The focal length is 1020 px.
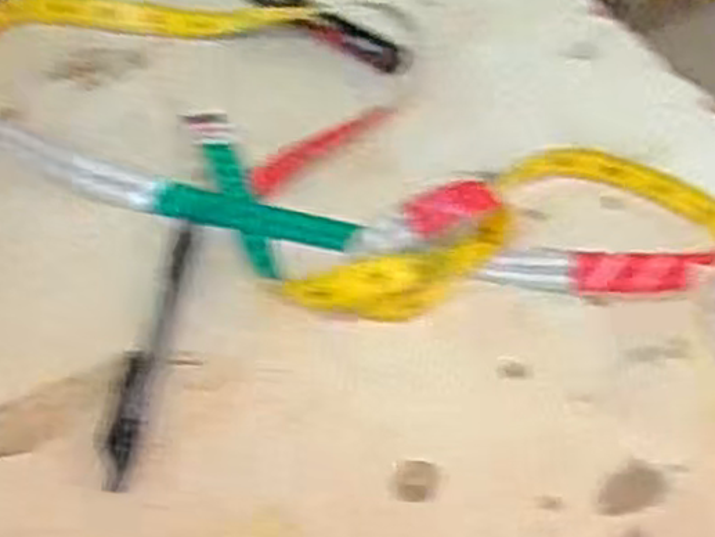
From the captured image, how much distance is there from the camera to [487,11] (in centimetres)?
58.1

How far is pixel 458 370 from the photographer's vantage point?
427 mm

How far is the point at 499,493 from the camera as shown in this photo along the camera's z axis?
39.2 cm

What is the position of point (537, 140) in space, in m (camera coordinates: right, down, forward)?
(0.094, -0.067, 0.536)

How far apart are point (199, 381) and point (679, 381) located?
19.9cm

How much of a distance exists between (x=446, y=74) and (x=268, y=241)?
15.9 cm

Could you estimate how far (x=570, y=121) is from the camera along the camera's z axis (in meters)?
0.54

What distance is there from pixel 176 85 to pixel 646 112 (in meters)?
0.25

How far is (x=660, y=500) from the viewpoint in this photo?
15.34 inches

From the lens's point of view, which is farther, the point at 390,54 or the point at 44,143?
the point at 390,54

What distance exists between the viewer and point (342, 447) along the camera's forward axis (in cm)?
40.2

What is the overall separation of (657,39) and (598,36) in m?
1.23

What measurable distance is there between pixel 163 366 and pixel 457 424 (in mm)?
122

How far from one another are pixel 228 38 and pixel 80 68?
82mm

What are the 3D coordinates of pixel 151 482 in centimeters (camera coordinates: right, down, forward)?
(-7.8, 8.1, 38.9)

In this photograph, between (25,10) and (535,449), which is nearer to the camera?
(535,449)

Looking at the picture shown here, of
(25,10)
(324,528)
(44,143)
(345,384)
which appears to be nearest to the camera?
(324,528)

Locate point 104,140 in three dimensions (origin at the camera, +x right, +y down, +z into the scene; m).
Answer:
(-0.123, -0.062, 0.508)

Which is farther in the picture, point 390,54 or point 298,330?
point 390,54

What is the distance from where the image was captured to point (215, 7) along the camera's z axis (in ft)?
1.94

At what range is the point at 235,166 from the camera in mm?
488

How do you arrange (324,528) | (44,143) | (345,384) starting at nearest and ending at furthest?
1. (324,528)
2. (345,384)
3. (44,143)

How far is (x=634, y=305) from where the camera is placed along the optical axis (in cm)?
44.7
